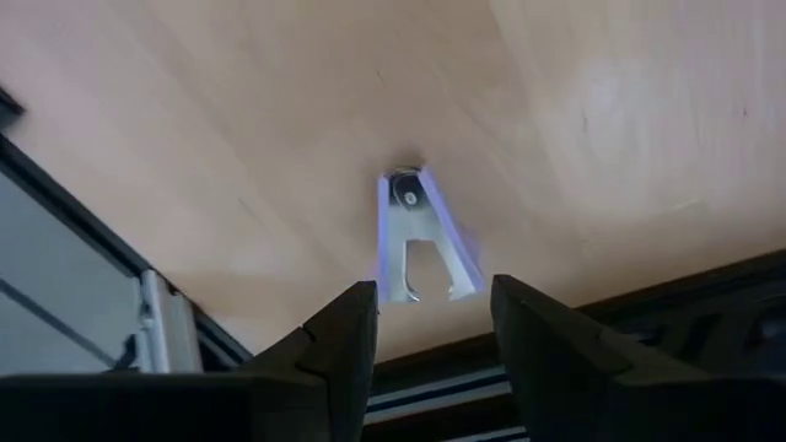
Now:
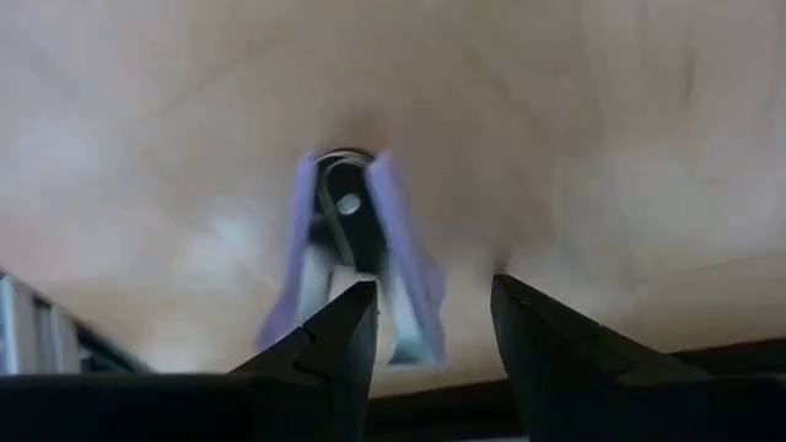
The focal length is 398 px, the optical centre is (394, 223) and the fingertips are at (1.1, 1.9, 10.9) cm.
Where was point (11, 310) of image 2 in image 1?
[157, 299]
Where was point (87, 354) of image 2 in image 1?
[200, 335]
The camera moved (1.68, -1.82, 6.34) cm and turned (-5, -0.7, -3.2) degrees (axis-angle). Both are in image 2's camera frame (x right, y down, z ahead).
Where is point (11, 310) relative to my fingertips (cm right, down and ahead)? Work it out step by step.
Match in image 1: (157, 299)
Lens distortion: small
Without the rotation = (157, 299) rotated by (5, 0.7, 3.2) degrees = (163, 250)
Disparity in x = 163 - 11 = 152 px
Pixels from centre = 163 - 394 = -231 px
Depth = (focal length * move right - pixels from centre * move ahead) / disparity = (398 * 1.68 - (-231) * 6.34) / 152 = (668.64 - (-1464.54)) / 152 = 2133.18 / 152 = 14.0 cm
Right of the camera = (x - centre x) * depth / focal length = (11 - 394) * 14.0 / 398 = -13.5 cm
Down from the camera = (y - centre y) * depth / focal length = (310 - 223) * 14.0 / 398 = 3.1 cm
From the fingertips = (right, down, depth) - fingertips = (-13.5, 3.1, 14.0) - (1.1, 1.9, 10.9) = (-14.6, 1.2, 3.1) cm
If I closed now, would that point be between the fingertips? no
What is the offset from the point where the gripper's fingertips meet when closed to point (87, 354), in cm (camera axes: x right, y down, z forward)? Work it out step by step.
Match in image 1: (200, 335)
Lens distortion: small
Without the rotation = (200, 335) rotated by (5, 0.7, 3.2) degrees = (205, 287)
Disparity in x = 205 - 87 = 118 px
Pixels from centre = 205 - 394 = -189 px
Depth = (focal length * move right - pixels from centre * move ahead) / disparity = (398 * 1.68 - (-189) * 6.34) / 118 = (668.64 - (-1198.26)) / 118 = 1866.9 / 118 = 15.8 cm
Right of the camera ~ -12.3 cm
Down from the camera ~ 5.3 cm
From the fingertips = (right, down, depth) - fingertips = (-12.3, 5.3, 15.8) - (1.1, 1.9, 10.9) = (-13.4, 3.4, 4.9) cm
If I closed now, would that point be between the fingertips? no
